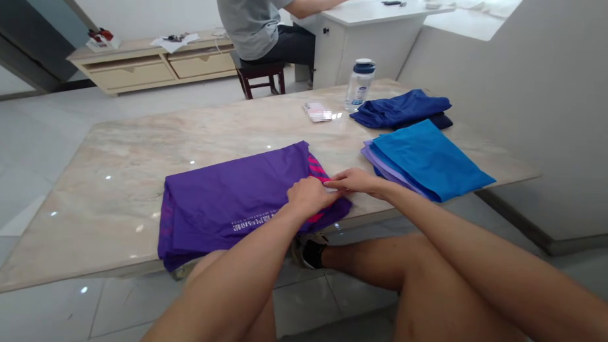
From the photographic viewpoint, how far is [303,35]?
1082mm

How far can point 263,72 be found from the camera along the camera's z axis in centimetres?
113.1

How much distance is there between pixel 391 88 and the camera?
0.95 metres

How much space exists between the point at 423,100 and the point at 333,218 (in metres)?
0.59

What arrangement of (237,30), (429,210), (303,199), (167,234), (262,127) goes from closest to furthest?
(429,210)
(303,199)
(167,234)
(262,127)
(237,30)

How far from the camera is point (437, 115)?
68.9cm

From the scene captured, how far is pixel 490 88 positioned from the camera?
0.76 metres

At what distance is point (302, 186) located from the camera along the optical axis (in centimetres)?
45.4

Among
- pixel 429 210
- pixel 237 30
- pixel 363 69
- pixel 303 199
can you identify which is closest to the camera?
pixel 429 210

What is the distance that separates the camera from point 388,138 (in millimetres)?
572

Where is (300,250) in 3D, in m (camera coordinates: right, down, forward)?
(-0.015, 0.338, 0.723)

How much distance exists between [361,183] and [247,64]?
1.17m

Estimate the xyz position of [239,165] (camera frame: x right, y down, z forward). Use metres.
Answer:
(-0.195, -0.021, 0.605)

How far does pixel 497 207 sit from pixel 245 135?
1124 mm

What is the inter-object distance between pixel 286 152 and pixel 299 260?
48.2 centimetres

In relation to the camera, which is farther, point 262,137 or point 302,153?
point 262,137

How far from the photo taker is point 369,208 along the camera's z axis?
532 millimetres

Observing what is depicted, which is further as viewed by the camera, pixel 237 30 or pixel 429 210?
pixel 237 30

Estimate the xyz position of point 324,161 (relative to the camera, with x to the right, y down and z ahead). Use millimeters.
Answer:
(59, -40, 618)

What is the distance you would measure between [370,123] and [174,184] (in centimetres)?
65.8

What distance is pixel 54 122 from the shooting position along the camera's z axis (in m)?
1.49

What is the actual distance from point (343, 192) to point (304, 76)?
155.8 cm
